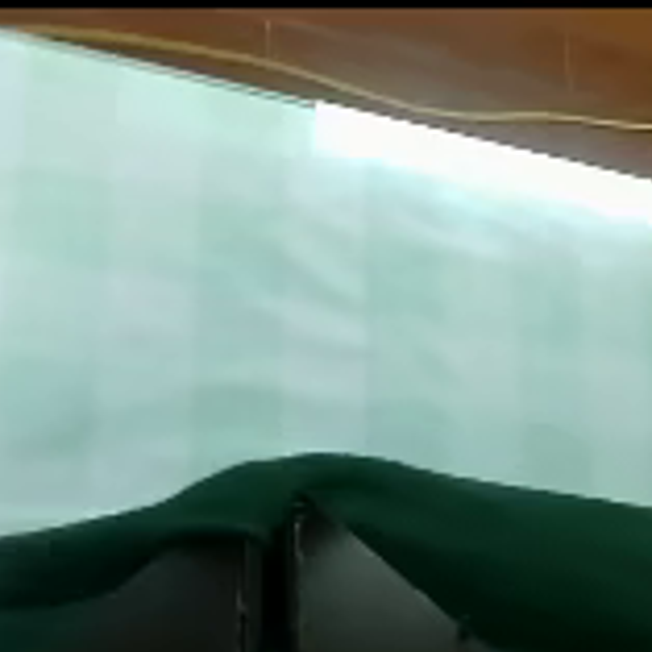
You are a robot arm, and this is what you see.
please estimate depth for the spot at pixel x=76, y=342
I need it in centimetres. A rough figure will do. Number only. 37
Measure the straight-line distance from the spot at pixel x=600, y=363 to the spot at pixel x=317, y=375. I need it in centimetres. A rough figure will do. Number only. 14
Quick check: how far is the spot at pixel x=359, y=284 from the spot at pixel x=76, y=209 (centimetres)? A rough figure will do. Number only. 12
